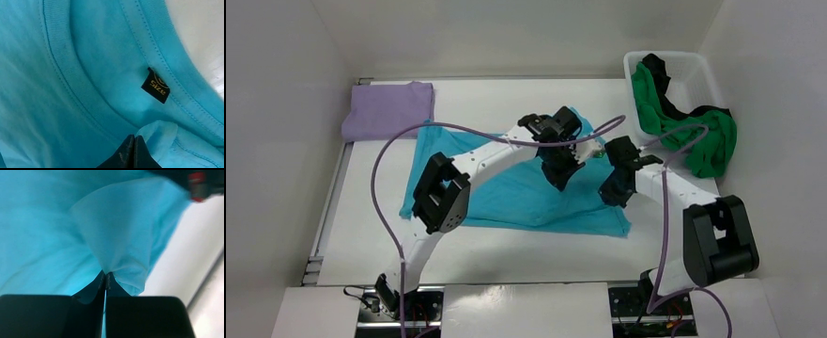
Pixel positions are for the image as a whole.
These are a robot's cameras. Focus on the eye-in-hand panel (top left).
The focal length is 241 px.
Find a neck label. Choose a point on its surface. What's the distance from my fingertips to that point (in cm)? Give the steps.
Where the fingertips would meet: at (135, 140), depth: about 14.9 cm
Neck label: at (156, 85), depth: about 13.6 cm
Forward = object depth - fingertip depth = 13.6 - 14.9 = -1.3 cm
Right of the fingertips: about 1.2 cm
Down from the fingertips: about -3.3 cm
Distance = sqrt(forward^2 + right^2 + down^2) = sqrt((-1.3)^2 + 1.2^2 + (-3.3)^2) = 3.7 cm
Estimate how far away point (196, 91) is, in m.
0.15
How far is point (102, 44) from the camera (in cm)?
14.3
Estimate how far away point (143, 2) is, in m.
0.13
